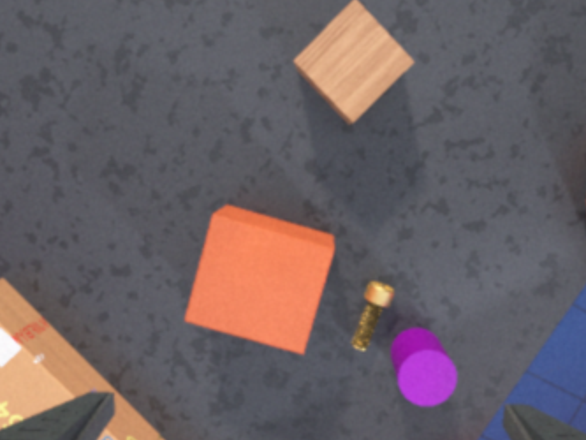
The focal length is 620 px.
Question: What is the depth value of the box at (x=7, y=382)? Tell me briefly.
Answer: Approximately 27.0 cm.

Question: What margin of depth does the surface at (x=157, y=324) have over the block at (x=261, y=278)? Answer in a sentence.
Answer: That's about 4.5 cm.

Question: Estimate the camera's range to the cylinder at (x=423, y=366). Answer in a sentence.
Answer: Its depth is about 25.9 cm.

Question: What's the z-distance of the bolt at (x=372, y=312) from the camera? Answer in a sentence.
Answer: That's 28.0 cm.

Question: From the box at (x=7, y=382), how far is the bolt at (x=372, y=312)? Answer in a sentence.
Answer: I'd say 16.1 cm.

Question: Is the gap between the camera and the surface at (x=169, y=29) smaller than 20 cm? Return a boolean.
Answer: False

